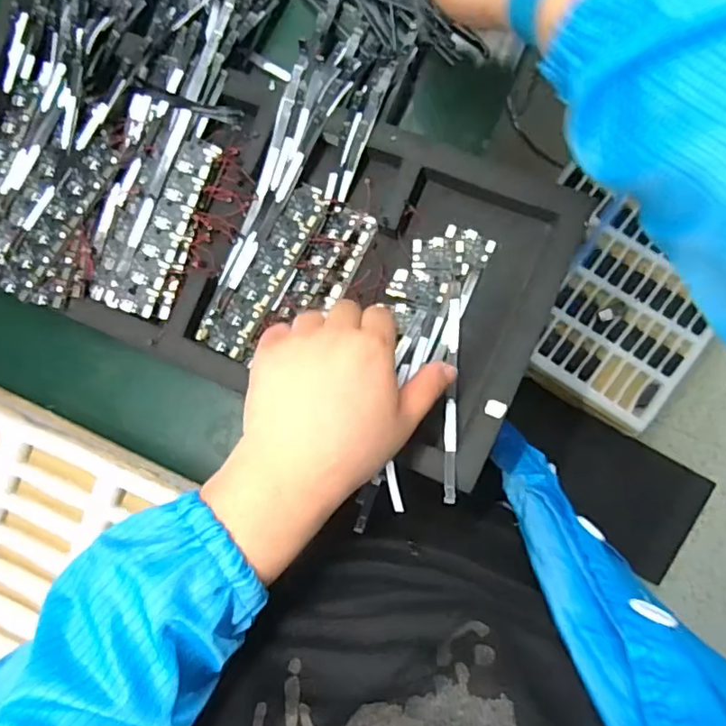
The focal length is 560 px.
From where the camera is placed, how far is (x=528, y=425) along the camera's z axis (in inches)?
46.63

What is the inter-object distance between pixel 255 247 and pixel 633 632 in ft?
1.122

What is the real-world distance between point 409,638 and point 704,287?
0.234 metres

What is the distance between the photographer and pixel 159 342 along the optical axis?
0.410 meters

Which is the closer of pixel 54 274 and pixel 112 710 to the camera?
pixel 112 710

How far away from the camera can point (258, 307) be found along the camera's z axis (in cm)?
41.9

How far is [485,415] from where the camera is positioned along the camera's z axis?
1.275ft

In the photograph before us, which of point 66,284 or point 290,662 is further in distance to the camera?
point 66,284

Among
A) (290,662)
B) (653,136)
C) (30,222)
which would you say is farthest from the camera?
(30,222)

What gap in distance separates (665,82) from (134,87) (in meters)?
0.367

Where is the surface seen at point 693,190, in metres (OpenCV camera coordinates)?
(0.146, -0.075, 0.259)

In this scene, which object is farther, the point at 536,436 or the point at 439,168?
the point at 536,436

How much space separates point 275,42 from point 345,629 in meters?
0.438

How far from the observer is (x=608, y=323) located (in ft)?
3.106

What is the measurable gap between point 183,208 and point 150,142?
0.058 m

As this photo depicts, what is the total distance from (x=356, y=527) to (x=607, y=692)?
193 millimetres

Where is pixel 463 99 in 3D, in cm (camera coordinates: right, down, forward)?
(7.6, -20.0, 44.6)

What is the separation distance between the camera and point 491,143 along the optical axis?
440 millimetres

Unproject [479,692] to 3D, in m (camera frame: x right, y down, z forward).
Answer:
(0.050, 0.142, 0.234)

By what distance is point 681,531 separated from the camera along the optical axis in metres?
1.082

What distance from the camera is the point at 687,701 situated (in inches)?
7.88

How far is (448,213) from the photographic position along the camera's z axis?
0.427 m

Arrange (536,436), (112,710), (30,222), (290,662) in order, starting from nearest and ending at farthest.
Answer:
(112,710) < (290,662) < (30,222) < (536,436)
